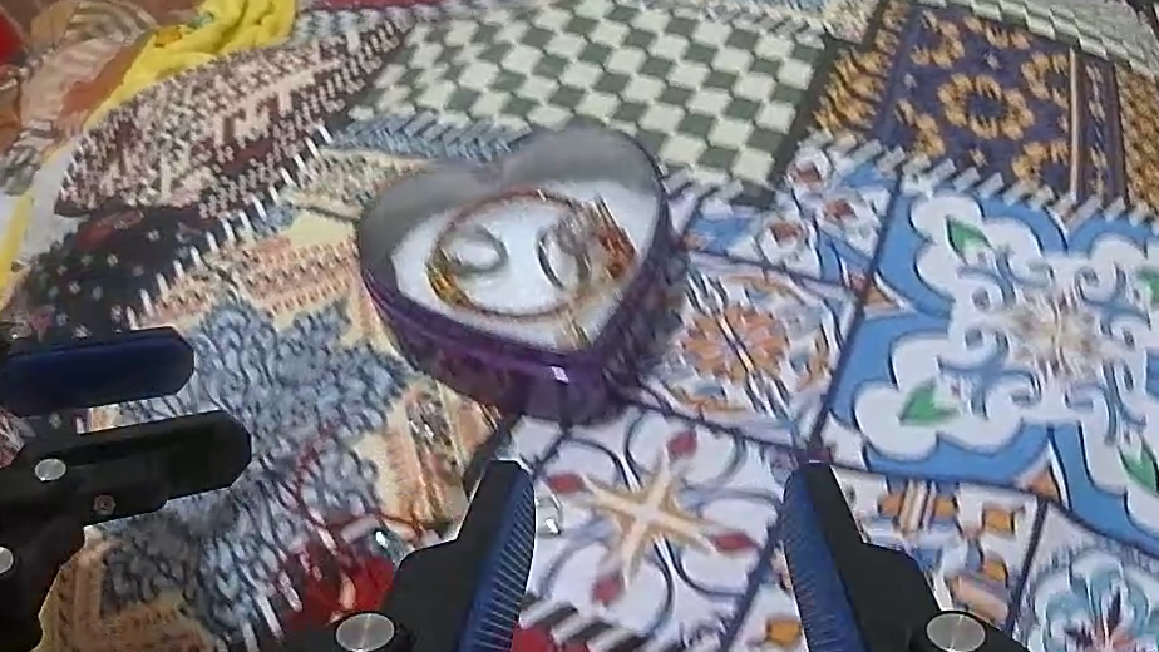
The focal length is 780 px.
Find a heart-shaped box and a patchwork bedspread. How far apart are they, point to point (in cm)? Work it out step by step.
Heart-shaped box: pixel (502, 369), depth ≈ 21.1 cm
Patchwork bedspread: pixel (913, 30), depth ≈ 33.4 cm
Difference in the image plane ≈ 22.0 cm
Depth difference = 33.4 − 21.1 = 12.3 cm
Straight-line distance = √(difference in the image plane² + depth difference²) = √(22.0² + 12.3²) = 25.2 cm
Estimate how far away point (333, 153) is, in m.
0.333
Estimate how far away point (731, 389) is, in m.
0.226
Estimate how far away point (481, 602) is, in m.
0.086
